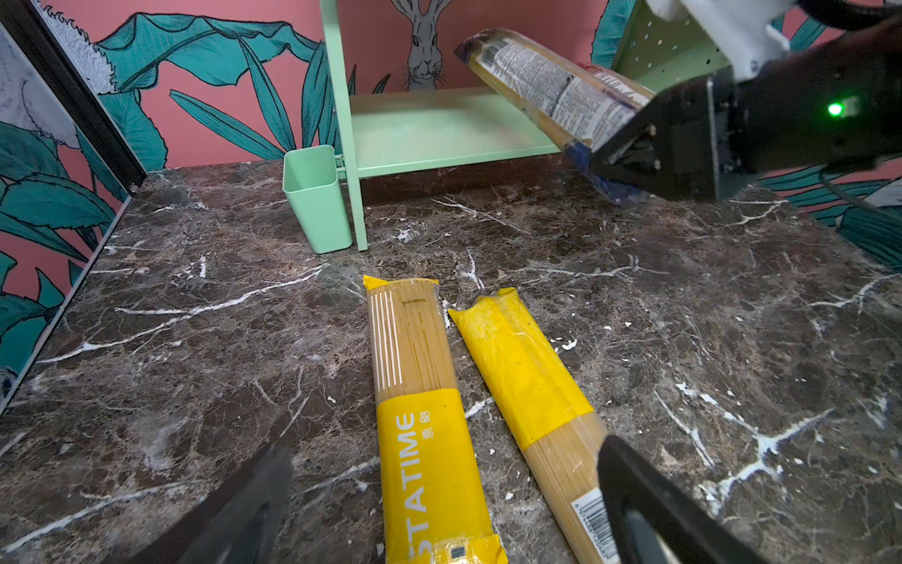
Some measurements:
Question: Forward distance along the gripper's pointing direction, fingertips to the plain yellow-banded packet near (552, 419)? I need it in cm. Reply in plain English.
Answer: Approx. 13.5 centimetres.

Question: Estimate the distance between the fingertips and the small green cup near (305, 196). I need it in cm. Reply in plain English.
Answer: The gap is 33.4 centimetres.

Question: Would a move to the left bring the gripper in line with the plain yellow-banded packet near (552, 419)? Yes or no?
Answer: no

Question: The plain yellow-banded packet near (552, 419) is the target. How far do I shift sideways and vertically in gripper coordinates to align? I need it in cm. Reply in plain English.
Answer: It's 10.1 centimetres right and 15.0 centimetres down.

